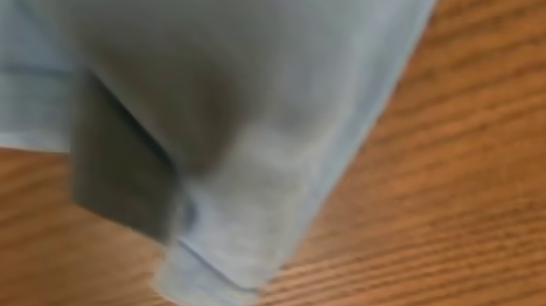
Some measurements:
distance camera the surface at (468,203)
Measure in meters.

0.151 meters.

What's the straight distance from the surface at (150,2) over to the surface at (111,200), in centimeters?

5.7 centimeters.

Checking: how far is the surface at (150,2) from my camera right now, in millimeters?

112 millimeters.

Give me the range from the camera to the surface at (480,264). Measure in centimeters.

16.3 centimeters.

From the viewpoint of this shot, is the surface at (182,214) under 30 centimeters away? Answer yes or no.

Yes.

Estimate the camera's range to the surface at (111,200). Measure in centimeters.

13.2 centimeters.

